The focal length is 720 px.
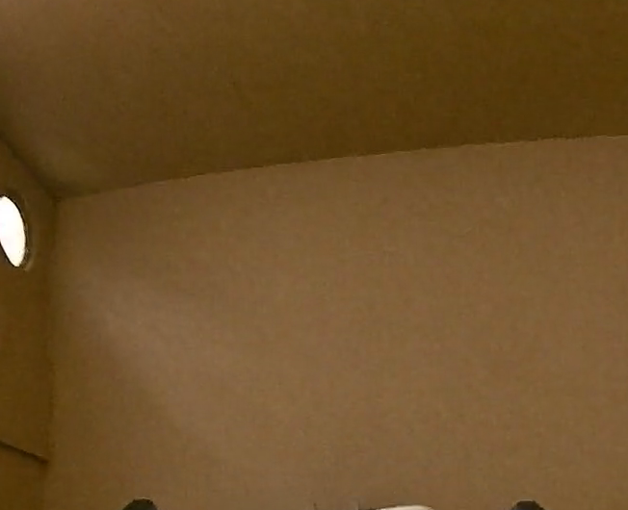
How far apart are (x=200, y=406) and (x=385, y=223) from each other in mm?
90

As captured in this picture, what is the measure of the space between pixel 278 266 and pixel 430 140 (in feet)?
0.24

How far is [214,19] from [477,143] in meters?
0.11

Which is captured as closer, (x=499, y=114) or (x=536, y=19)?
(x=536, y=19)

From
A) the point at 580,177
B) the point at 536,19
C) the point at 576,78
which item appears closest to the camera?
the point at 536,19

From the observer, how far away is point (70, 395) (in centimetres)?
23.7

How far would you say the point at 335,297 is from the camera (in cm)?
24.3

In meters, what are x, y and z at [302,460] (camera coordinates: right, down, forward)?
(-0.004, 0.065, 0.221)

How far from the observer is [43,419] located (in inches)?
8.91

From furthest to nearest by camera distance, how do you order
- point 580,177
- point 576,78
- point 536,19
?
point 580,177
point 576,78
point 536,19

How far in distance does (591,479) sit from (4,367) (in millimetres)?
189

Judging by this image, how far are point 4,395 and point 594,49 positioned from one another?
0.22 m

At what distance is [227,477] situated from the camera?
0.22m

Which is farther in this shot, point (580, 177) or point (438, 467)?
point (580, 177)

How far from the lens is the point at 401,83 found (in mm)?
231

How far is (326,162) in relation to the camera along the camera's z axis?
26.6 centimetres

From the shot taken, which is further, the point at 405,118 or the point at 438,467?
the point at 405,118

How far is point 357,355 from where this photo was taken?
0.23m

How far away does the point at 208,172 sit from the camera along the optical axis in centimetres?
27.0

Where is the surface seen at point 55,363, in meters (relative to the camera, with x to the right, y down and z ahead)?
(-0.092, 0.036, 0.240)

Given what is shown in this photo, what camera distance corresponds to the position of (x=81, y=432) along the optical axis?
0.23 metres

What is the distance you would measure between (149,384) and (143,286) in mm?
37

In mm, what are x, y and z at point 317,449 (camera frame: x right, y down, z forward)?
(1, 61, 222)
